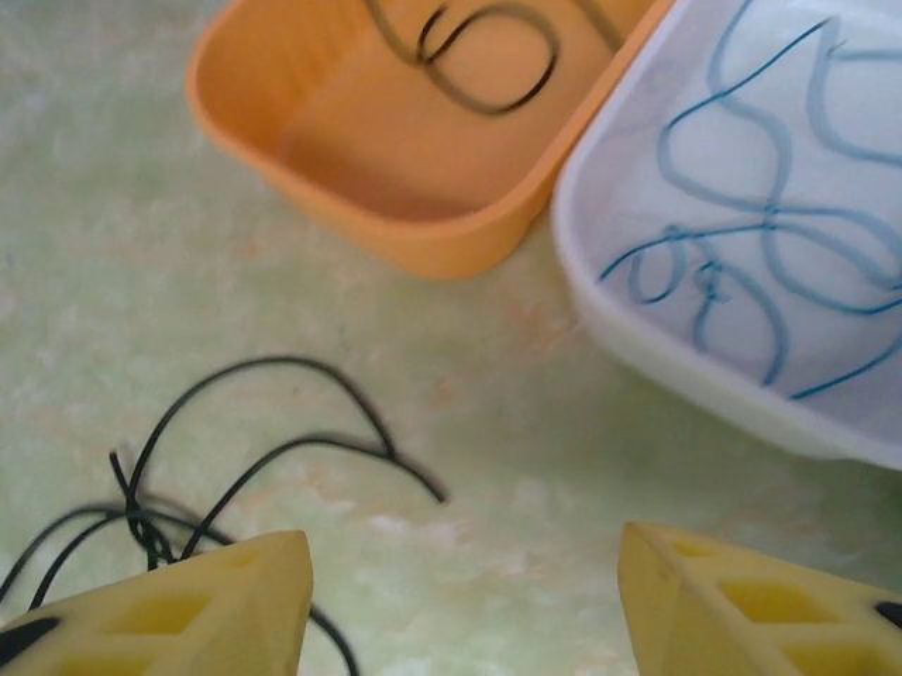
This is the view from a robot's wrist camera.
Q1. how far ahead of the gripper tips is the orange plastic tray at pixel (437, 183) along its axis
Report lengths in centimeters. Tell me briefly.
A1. 21 cm ahead.

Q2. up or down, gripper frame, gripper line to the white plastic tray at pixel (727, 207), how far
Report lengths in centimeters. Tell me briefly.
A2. Just 2 cm up.

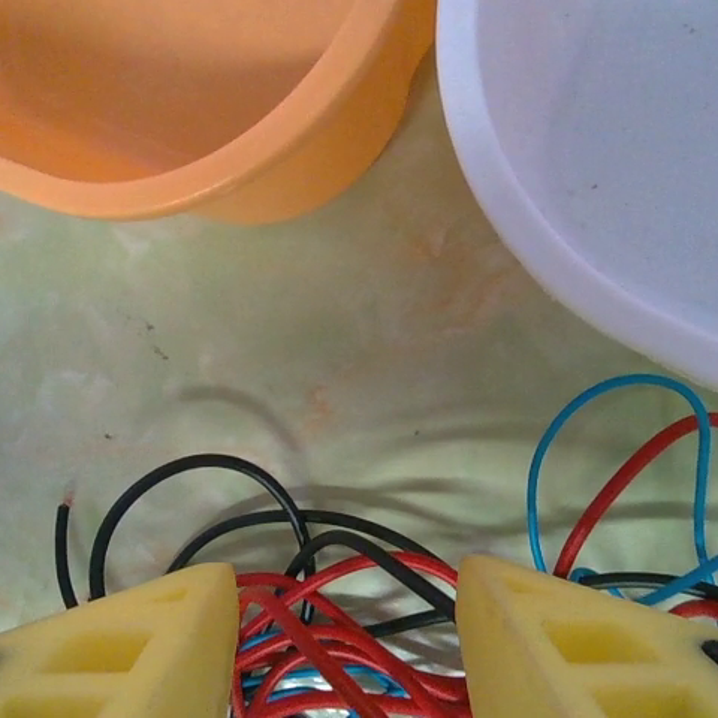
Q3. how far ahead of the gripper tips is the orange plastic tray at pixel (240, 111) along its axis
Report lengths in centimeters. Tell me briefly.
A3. 10 cm ahead.

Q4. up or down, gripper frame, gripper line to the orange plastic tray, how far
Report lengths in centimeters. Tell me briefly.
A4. Just 7 cm up.

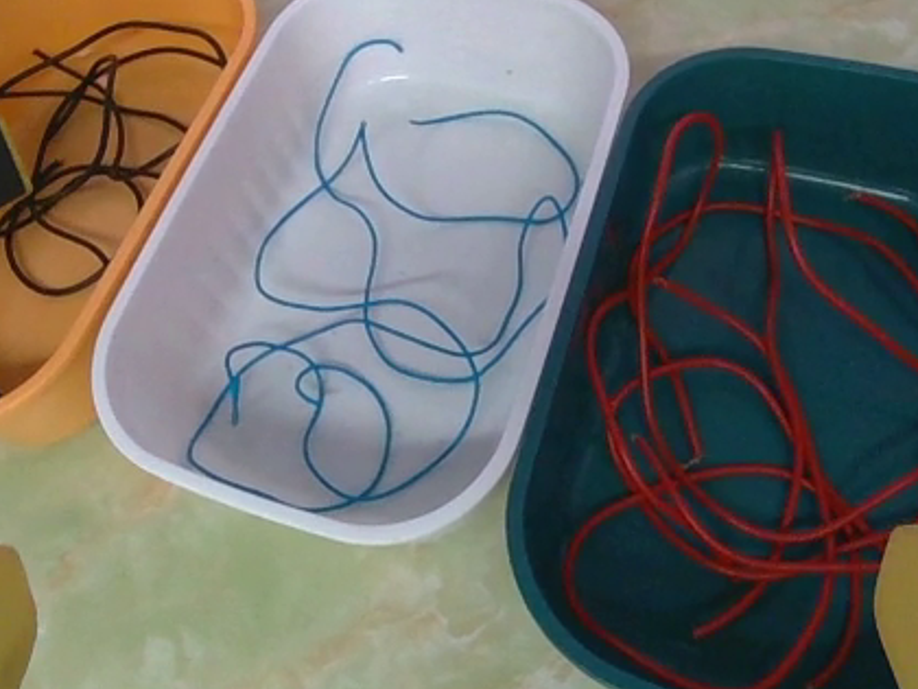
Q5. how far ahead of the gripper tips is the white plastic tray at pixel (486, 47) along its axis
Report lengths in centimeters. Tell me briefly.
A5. 34 cm ahead.

